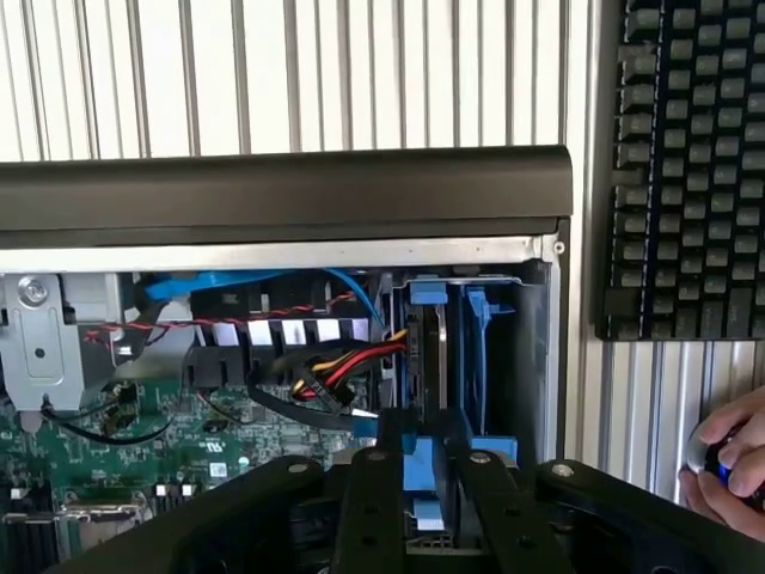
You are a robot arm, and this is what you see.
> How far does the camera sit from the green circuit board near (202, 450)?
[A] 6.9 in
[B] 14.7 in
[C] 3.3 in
B
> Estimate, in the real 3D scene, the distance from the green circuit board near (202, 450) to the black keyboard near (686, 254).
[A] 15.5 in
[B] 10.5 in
A
